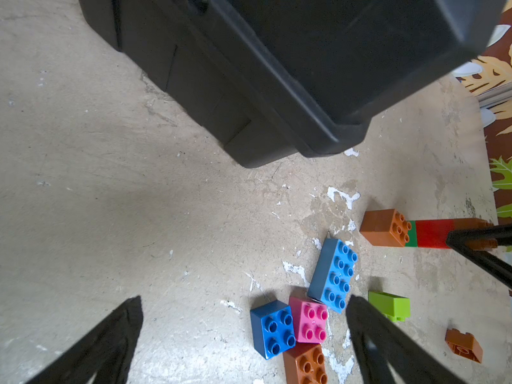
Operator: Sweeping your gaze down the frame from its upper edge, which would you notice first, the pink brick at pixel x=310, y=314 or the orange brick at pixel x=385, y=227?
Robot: The orange brick
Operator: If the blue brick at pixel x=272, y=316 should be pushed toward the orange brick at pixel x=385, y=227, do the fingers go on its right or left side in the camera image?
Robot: Left
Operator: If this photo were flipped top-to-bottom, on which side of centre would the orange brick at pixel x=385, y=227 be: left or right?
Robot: Right
